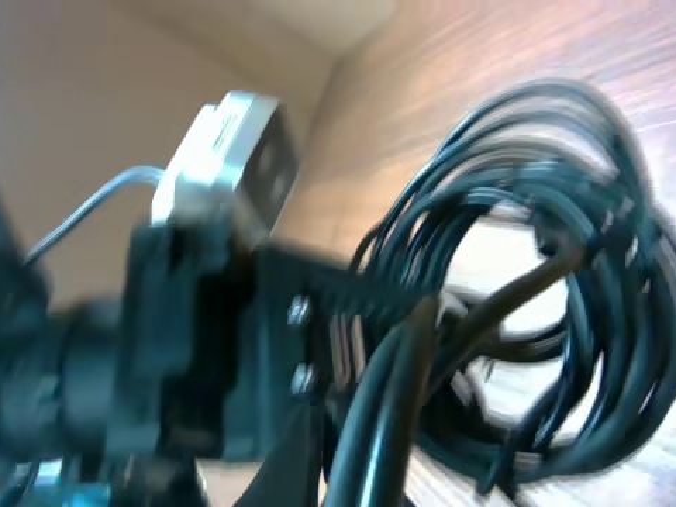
Operator: I'd like to know the distance between the surface at (x=7, y=302) and the blurred coil @ (x=586, y=268). Measure in cm. Tell me briefly.
Robot: ~17.8 cm
Operator: How far away from the viewer does the surface at (x=333, y=362) sit? Measure in cm. Tell me briefly.
Robot: 13.5 cm from the camera.
Operator: Which is closer: the surface at (x=445, y=116), the blurred coil @ (x=586, y=268)? Answer in a sentence.
Robot: Pretty sure it's the blurred coil @ (x=586, y=268).
Operator: The surface at (x=554, y=54) or the surface at (x=192, y=433), farther from camera? Answer in a sentence.
Robot: My answer is the surface at (x=554, y=54).
Operator: How much greater is the camera distance to the surface at (x=7, y=302) than to the surface at (x=148, y=309)? Measure in cm. Tell me briefly.
Robot: About 3.0 cm further away.
Operator: How much distance lies between the surface at (x=204, y=442) and the surface at (x=192, y=433), point to point? Measure in cm. Answer in a sentence.
Robot: They're about 0.6 cm apart.
